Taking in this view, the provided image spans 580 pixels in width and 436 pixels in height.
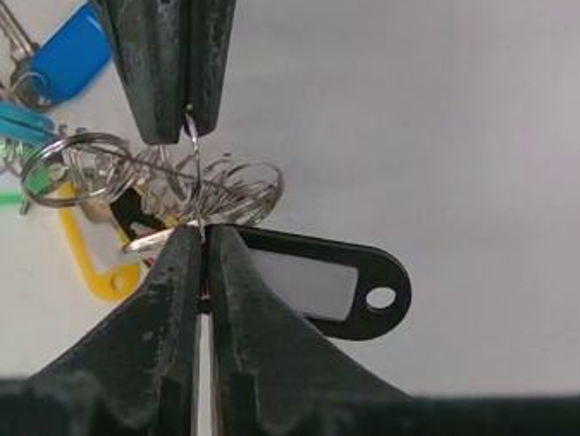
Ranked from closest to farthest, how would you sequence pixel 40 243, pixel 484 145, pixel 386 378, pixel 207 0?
pixel 207 0 < pixel 40 243 < pixel 386 378 < pixel 484 145

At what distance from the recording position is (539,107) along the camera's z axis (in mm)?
389

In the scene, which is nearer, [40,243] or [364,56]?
[40,243]

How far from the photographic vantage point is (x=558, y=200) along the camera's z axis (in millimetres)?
388

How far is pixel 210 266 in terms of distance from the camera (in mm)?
121

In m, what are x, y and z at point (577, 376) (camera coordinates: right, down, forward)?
(0.138, 0.076, 0.384)

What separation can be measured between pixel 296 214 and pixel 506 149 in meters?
0.12

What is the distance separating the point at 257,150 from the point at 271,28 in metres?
0.06

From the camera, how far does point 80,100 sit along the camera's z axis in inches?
11.08

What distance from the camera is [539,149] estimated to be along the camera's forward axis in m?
0.39

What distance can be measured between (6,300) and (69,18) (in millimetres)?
111

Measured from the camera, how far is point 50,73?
0.888ft

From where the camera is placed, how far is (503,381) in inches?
14.25

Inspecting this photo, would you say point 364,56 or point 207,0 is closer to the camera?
point 207,0

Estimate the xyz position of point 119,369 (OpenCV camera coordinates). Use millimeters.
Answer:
(-18, 16, 79)

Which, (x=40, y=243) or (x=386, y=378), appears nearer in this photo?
(x=40, y=243)

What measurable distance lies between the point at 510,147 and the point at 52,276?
9.09 inches

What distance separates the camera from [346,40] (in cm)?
33.9

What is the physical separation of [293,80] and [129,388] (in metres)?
0.26

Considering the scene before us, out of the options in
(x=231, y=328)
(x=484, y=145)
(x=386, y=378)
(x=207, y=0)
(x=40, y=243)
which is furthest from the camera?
(x=484, y=145)

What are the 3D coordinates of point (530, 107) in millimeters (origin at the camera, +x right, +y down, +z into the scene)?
(121, -57, 386)

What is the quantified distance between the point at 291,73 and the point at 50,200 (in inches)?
4.75

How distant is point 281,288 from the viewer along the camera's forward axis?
0.484ft
